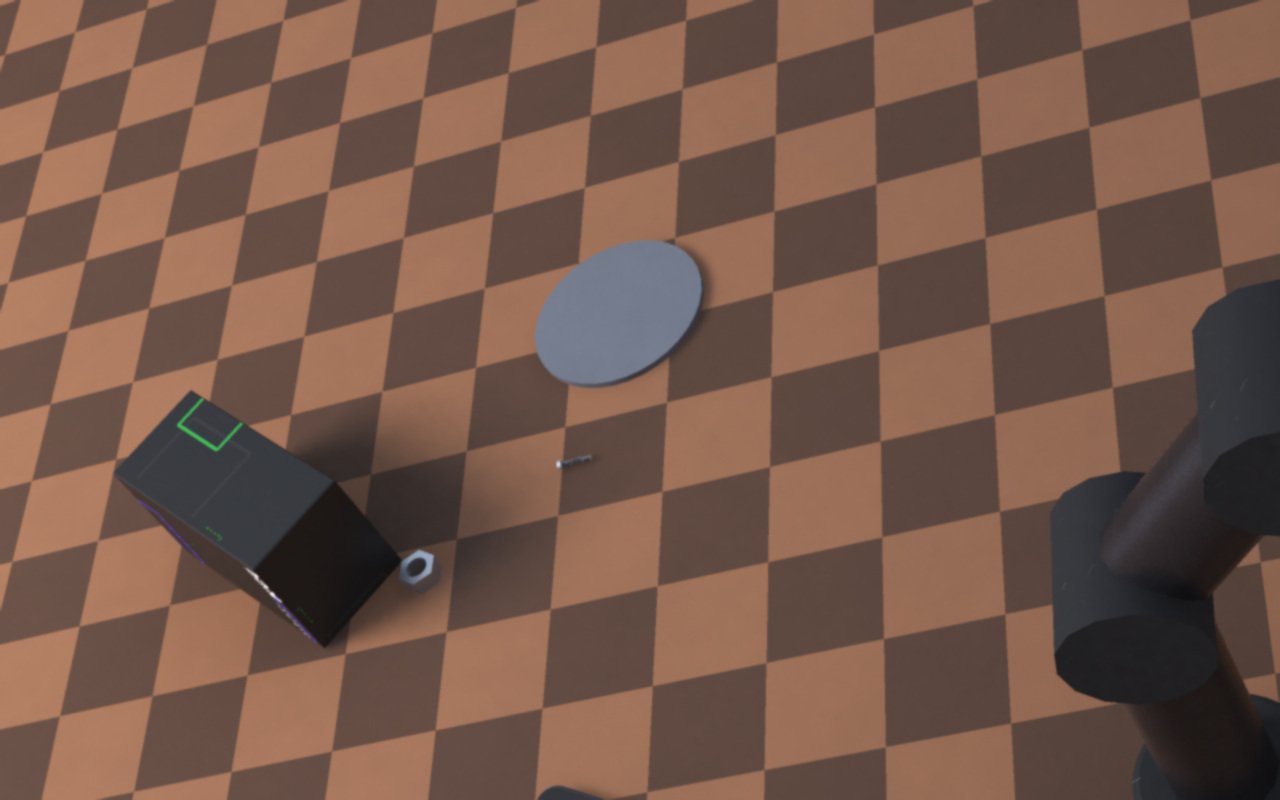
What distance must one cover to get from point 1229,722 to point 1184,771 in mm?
32

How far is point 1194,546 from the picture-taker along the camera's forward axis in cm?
92.5

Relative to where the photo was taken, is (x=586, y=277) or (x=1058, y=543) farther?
(x=586, y=277)

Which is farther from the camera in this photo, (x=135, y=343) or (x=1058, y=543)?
(x=135, y=343)

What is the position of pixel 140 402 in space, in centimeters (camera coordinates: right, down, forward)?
(-30.1, 0.2, 157.5)

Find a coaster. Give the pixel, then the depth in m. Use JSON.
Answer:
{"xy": [619, 314], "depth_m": 1.443}

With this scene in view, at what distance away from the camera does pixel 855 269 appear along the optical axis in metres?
1.395

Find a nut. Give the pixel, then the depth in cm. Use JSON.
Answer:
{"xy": [415, 567], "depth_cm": 138.9}

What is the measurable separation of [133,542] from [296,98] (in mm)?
348

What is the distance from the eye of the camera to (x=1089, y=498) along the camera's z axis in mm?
981

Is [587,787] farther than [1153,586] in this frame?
Yes

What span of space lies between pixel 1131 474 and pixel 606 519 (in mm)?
430

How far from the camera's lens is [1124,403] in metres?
1.265

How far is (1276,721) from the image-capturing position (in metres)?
1.085

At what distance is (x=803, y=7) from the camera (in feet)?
5.066

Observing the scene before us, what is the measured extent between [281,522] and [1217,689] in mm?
531

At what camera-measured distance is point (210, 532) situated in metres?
1.363

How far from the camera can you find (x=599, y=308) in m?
1.453

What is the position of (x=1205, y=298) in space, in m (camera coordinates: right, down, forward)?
(0.278, -0.050, 1.284)
